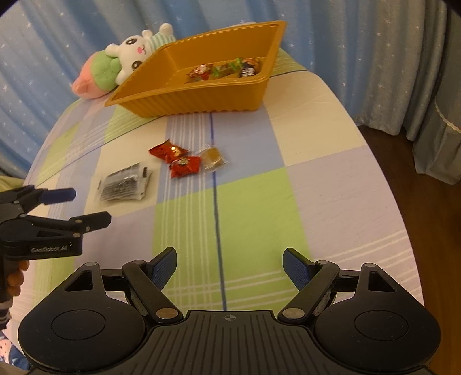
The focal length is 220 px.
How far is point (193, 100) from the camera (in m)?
0.264
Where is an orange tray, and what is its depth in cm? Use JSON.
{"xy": [173, 97], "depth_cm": 26.1}
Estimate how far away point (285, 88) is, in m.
0.277
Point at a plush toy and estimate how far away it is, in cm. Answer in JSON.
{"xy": [106, 68], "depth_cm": 41.4}
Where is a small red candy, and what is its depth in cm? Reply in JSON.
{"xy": [184, 166], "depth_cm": 23.4}
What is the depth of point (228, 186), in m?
0.223
